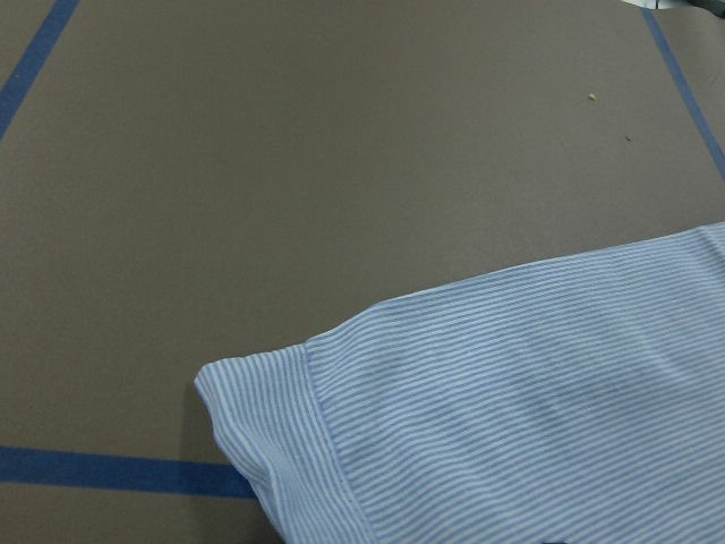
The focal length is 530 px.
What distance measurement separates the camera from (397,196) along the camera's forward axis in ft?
0.838

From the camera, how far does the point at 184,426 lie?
6.90 inches

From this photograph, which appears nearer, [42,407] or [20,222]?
[42,407]

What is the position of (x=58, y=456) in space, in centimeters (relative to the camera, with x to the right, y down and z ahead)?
(-9.4, 5.6, 16.2)

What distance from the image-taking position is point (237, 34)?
0.951 feet

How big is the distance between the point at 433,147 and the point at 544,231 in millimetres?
72

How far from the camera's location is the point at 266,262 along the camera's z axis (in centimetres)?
21.7

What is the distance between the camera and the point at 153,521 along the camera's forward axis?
159 millimetres

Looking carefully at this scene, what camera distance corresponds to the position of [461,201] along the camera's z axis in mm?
265

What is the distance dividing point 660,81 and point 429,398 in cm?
32.6

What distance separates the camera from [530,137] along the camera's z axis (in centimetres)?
30.7

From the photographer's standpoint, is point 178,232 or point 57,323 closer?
point 57,323

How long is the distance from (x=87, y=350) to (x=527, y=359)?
0.552 feet

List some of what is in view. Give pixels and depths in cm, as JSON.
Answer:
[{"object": "cuff", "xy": [283, 432], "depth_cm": 17.6}]

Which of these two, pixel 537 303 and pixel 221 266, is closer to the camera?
pixel 221 266

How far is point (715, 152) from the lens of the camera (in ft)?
1.148

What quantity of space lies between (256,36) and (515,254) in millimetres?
185

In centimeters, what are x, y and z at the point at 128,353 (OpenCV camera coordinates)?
(-8.2, 2.7, 18.3)
